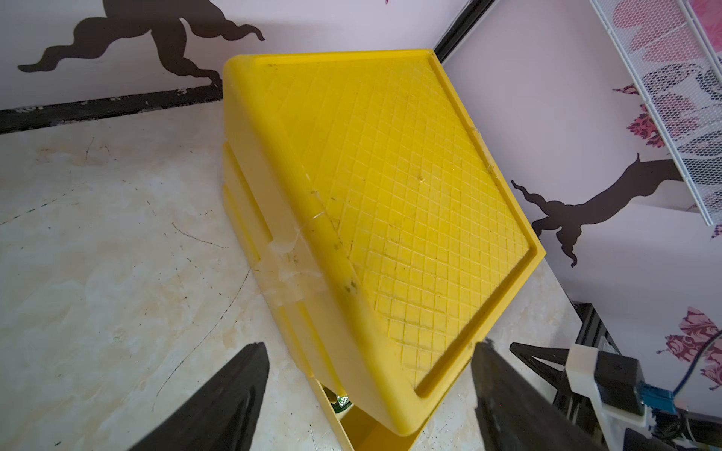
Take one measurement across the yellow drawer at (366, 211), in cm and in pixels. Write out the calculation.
Actual span ≈ 19.8 cm
Edges: (280, 55), (457, 374)
Apparent span = sqrt((457 - 280)^2 + (374 - 55)^2) = 365 px
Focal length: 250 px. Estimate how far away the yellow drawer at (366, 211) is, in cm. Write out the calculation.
Depth = focal length * actual span / apparent span = 250 * 19.8 / 365 = 13.6 cm
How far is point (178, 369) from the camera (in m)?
0.249
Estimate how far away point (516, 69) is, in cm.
61.1
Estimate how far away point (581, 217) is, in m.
0.621
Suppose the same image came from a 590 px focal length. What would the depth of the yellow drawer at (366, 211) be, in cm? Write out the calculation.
Depth = focal length * actual span / apparent span = 590 * 19.8 / 365 = 32.0 cm
